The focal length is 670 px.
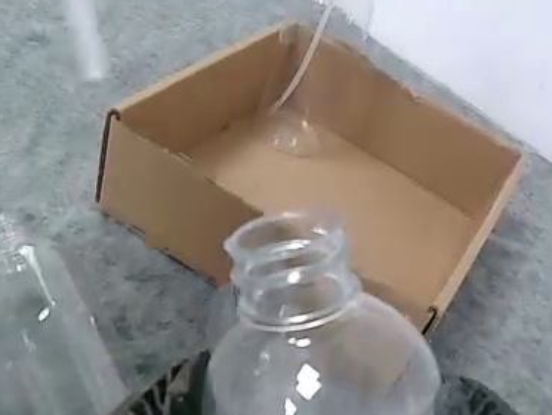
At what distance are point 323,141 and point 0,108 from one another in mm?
167

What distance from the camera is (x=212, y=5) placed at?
469mm

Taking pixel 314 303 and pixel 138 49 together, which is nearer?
pixel 314 303

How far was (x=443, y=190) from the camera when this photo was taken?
0.376 m

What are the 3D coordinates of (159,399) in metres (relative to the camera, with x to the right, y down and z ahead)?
(-0.020, 0.032, 0.113)

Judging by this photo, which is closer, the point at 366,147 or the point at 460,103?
the point at 366,147

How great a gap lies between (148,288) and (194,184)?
0.048 metres

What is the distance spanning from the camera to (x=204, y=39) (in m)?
0.431

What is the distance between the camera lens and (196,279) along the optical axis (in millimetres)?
283

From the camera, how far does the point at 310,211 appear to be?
0.338m

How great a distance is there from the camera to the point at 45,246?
10.76 inches

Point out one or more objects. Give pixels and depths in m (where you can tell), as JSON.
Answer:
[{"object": "open-necked clear bottle", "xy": [314, 338]}, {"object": "box", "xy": [326, 175], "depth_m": 0.365}]

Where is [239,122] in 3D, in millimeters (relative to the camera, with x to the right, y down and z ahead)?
(-20, -47, 378)

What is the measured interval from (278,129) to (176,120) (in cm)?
8.3

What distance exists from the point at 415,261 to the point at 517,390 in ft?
0.263

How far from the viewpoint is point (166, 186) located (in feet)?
0.879

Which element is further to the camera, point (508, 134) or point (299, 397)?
point (508, 134)

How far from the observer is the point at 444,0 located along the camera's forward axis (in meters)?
0.463
